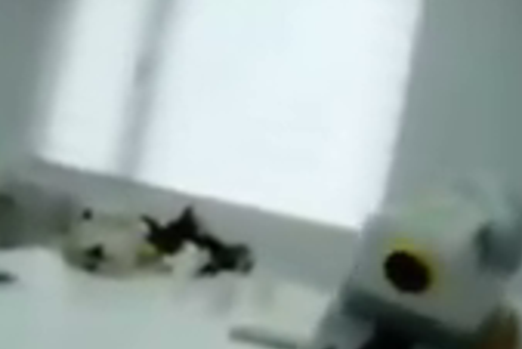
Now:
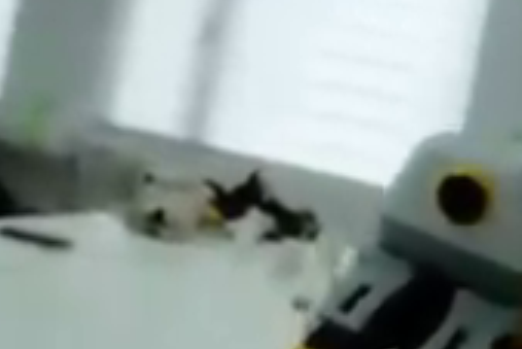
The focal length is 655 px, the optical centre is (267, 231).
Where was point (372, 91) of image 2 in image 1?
[302, 126]
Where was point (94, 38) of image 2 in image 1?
[29, 75]
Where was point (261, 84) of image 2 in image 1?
[194, 122]
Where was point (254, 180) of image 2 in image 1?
[188, 216]
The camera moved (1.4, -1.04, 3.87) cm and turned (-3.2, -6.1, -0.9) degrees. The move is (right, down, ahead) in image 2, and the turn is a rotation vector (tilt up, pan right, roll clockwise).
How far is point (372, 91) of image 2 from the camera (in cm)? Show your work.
Match in image 1: (302, 126)
Lens distortion: small
Corrected for the turn = (302, 126) rotated by (3.2, 6.1, 0.9) degrees = (375, 88)
Parallax in x = 375 - 372 = 3 px, too small to triangulate
Estimated depth ≈ 250.9 cm
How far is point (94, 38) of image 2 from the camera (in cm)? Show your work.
Match in image 1: (29, 75)
Lens distortion: too large to triangulate
Estimated depth ≈ 293.9 cm
